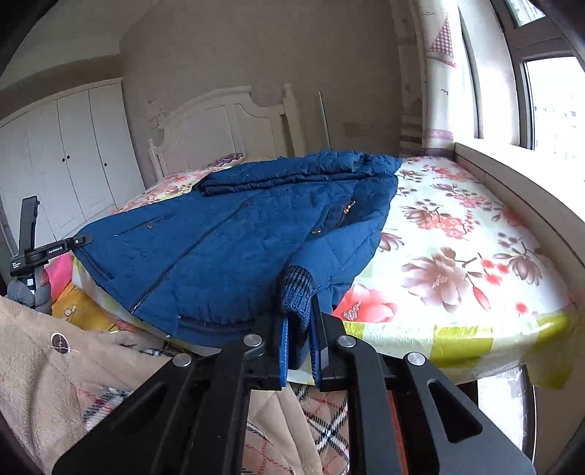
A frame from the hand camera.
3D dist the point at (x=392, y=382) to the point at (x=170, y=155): 219.3 cm
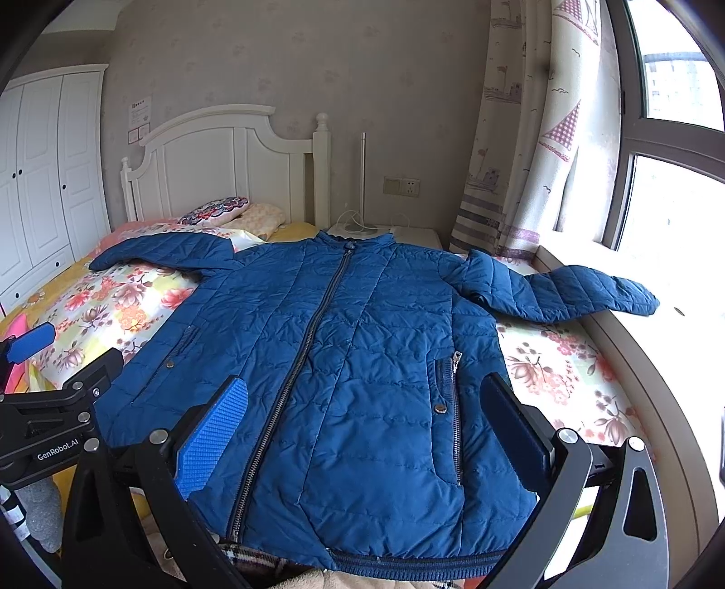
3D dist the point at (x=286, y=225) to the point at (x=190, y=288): 84.9 cm
